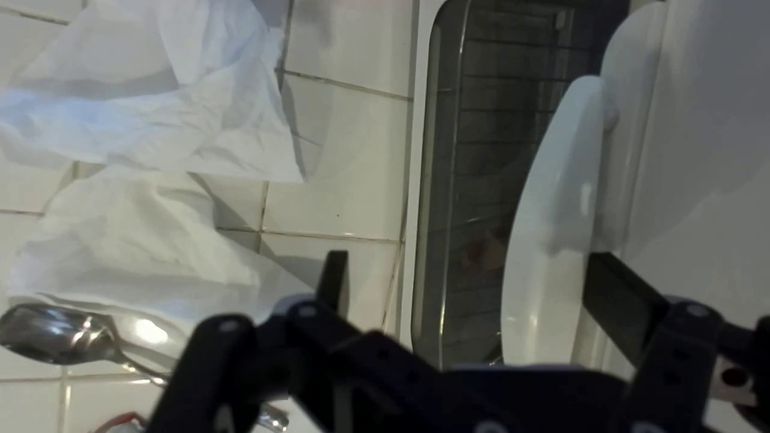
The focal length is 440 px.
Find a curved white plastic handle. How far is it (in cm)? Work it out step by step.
Location: (549, 247)
Edge pixels: (517, 213), (592, 228)
Apparent span = √((592 − 517)² + (228 − 213)²) = 76 px
Real span ≈ 2.5 cm
Distance = focal length × real span ÷ apparent span = 440 × 2.5 ÷ 76 = 14.5 cm
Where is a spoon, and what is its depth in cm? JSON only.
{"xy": [60, 335], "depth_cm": 26.5}
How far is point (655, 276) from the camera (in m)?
0.151
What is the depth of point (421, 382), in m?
0.083
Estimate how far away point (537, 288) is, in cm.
14.9
